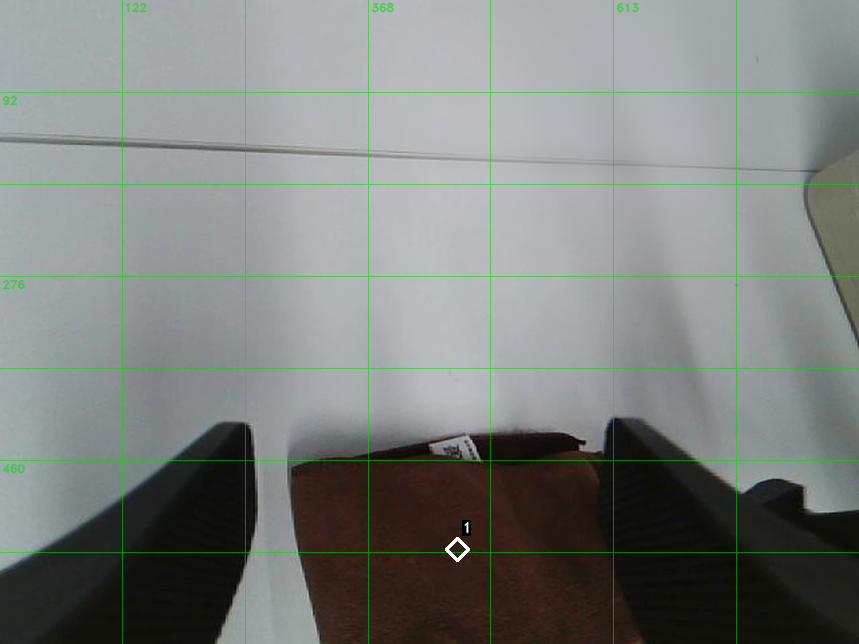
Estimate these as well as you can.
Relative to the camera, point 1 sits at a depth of 12 inches.
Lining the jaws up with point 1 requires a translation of 1 inch to the right and 6 inches down.
